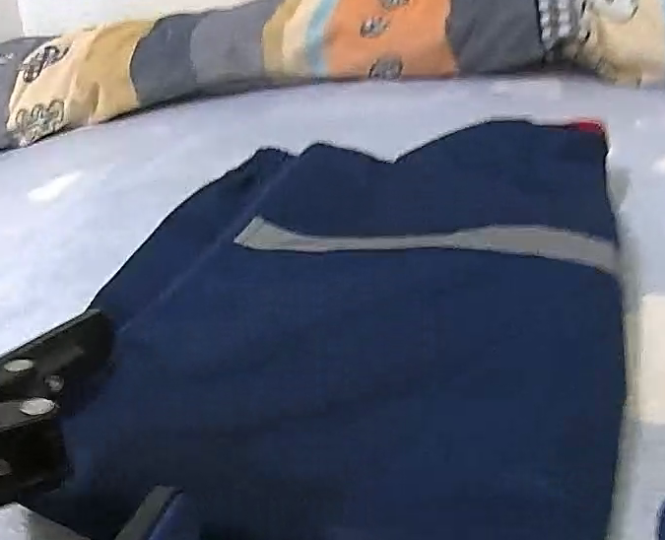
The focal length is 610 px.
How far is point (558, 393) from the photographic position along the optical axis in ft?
0.694

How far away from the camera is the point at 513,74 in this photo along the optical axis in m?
0.741

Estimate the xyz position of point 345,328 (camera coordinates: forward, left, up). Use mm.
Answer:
(265, -6, -26)

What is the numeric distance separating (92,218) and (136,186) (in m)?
0.069

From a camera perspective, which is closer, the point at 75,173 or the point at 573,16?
the point at 573,16

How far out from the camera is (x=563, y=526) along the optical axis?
0.167 m

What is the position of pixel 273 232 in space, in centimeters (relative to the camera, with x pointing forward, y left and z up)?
(34.3, 3.4, 2.2)

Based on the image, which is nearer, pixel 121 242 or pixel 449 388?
pixel 449 388

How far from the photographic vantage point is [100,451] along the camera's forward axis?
0.220 metres

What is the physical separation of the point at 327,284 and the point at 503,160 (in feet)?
0.494

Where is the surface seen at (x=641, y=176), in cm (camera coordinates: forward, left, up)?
(42.5, -23.8, 7.7)

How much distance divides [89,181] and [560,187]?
54.0 centimetres

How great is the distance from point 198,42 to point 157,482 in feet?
2.447

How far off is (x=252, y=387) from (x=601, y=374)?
142 millimetres

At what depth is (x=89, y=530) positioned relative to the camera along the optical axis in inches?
8.91

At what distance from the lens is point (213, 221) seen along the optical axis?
365 mm

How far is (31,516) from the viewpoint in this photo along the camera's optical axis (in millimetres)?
254

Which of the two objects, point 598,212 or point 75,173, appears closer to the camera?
point 598,212

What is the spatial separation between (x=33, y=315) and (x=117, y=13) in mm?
1176

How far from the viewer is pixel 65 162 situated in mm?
781

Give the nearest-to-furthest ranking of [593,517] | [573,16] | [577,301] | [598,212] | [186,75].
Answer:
[593,517], [577,301], [598,212], [573,16], [186,75]

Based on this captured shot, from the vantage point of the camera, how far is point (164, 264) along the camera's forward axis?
33.9cm

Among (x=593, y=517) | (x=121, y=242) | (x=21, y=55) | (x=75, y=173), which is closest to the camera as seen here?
(x=593, y=517)
